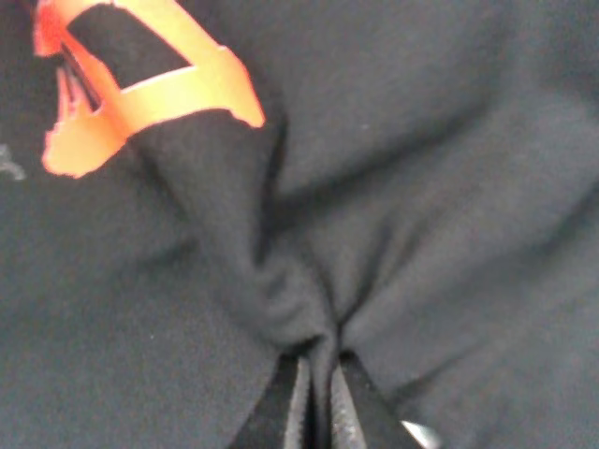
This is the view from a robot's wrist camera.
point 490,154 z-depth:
13 centimetres
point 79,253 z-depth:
14 centimetres
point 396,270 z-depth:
14 centimetres
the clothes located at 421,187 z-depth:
13 centimetres
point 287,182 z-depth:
13 centimetres
